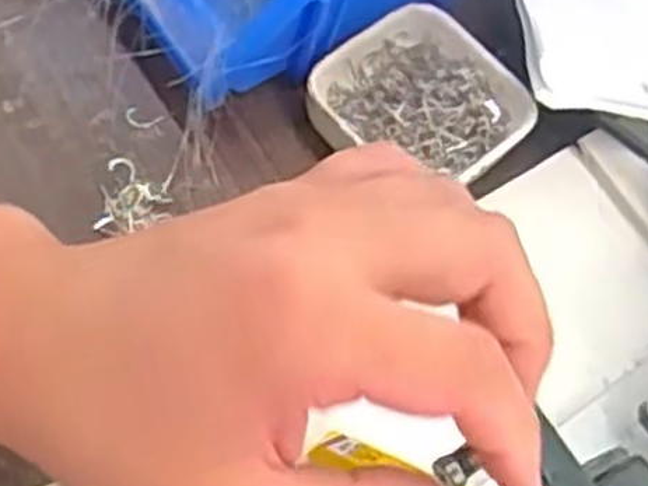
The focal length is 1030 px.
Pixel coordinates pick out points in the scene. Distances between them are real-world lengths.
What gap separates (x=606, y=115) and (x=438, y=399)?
0.857ft

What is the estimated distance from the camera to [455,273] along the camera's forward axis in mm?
245

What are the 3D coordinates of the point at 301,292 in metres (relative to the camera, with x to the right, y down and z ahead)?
(-0.005, 0.011, 0.231)

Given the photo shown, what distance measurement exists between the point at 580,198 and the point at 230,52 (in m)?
0.177

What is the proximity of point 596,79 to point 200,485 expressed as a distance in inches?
11.77

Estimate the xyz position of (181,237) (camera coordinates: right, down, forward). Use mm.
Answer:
(-36, -1, 259)

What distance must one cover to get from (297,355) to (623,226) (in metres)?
0.288

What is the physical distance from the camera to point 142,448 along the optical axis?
25.0 cm

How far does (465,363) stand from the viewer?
0.766ft

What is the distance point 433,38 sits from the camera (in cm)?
47.9

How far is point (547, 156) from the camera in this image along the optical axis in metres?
0.480

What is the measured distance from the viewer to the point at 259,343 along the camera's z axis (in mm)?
232

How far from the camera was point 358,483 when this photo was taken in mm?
263

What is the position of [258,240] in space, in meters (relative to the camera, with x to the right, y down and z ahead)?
(-0.016, -0.001, 0.245)

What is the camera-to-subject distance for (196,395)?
0.242 m

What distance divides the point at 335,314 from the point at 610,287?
272 mm

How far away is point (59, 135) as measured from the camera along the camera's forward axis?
446 millimetres
